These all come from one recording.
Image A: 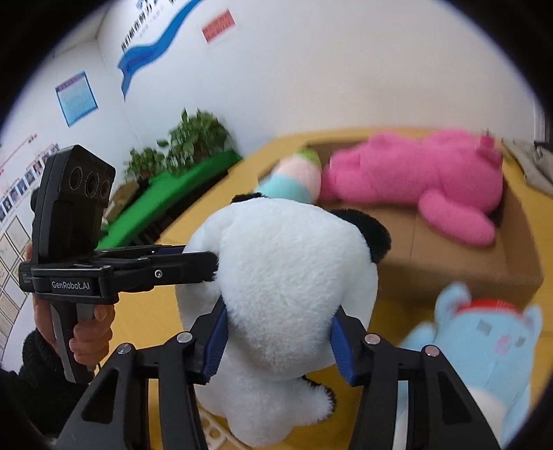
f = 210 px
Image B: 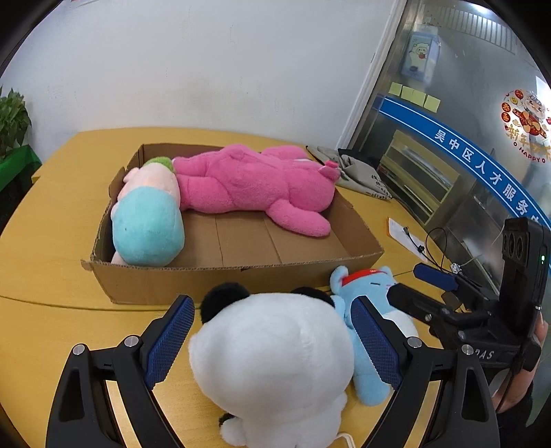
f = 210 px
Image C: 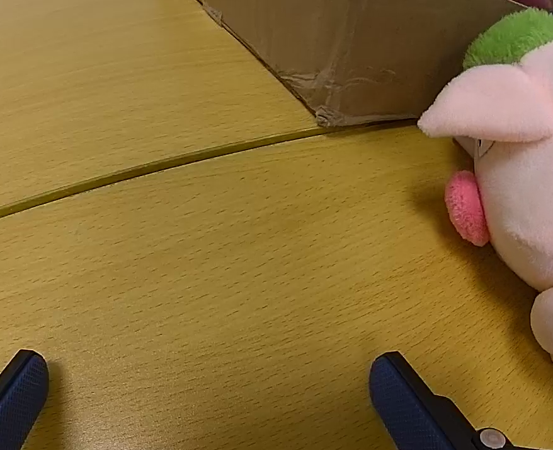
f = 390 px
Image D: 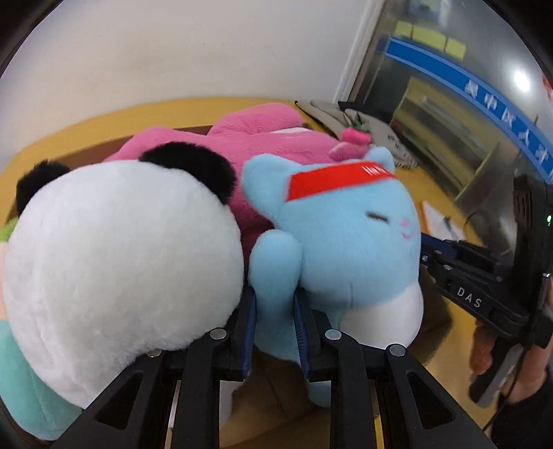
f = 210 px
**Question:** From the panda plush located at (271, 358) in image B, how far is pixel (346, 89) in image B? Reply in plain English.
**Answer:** In the real scene, the panda plush located at (271, 358) in image B and pixel (346, 89) in image B are separated by 113.7 cm, point to point.

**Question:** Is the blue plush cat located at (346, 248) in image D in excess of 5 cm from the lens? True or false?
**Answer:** true

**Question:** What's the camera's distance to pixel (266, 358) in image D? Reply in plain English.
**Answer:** The distance between the lens and pixel (266, 358) in image D is 17.8 cm.

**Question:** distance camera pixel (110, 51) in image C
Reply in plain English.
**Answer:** The depth of pixel (110, 51) in image C is 20.9 cm.

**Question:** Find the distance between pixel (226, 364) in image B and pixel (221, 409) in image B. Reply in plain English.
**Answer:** The real-world distance between pixel (226, 364) in image B and pixel (221, 409) in image B is approximately 10.2 cm.

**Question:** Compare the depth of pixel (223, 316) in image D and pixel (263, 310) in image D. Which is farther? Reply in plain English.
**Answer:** Between pixel (223, 316) in image D and pixel (263, 310) in image D, the greater distance from the camera belongs to pixel (263, 310) in image D.

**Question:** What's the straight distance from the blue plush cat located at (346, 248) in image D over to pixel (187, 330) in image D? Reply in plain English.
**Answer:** The estimated distance from pixel (187, 330) in image D to the blue plush cat located at (346, 248) in image D is 8.3 cm.

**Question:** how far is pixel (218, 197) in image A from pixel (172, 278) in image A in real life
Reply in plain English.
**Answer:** Between pixel (172, 278) in image A and pixel (218, 197) in image A, the distance is 57.9 cm.

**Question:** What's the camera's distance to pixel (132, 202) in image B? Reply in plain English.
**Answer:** Seen from the camera, pixel (132, 202) in image B lies at a depth of 21.6 cm.

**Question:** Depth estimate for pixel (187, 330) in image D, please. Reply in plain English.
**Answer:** Pixel (187, 330) in image D appears at a camera distance of 7.5 cm.

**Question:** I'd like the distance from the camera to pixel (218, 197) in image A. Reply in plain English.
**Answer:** In camera coordinates, pixel (218, 197) in image A has a depth of 64.8 cm.

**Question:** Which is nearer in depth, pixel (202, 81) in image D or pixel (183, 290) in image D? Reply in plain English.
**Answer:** Of pixel (202, 81) in image D and pixel (183, 290) in image D, the shallower in depth is pixel (183, 290) in image D.

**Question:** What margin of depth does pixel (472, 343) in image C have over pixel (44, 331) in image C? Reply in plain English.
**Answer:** Behind pixel (44, 331) in image C, at a greater camera distance, sits pixel (472, 343) in image C, by 2.4 cm.

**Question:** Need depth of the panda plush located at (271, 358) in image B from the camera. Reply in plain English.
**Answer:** The panda plush located at (271, 358) in image B has a depth from the camera of 13.7 cm.

